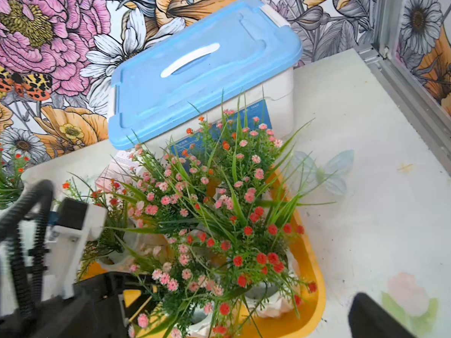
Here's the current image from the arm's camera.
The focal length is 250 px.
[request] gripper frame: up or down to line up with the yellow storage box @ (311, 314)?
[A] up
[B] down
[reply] B
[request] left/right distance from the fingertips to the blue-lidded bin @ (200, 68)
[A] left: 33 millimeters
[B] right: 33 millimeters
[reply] A
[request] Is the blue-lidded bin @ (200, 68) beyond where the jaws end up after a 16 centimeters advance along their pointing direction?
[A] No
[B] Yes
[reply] B
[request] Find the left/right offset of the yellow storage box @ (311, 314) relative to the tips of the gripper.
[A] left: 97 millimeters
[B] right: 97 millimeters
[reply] B
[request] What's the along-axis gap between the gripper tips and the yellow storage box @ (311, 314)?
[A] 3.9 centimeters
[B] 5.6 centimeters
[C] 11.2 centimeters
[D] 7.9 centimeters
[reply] C
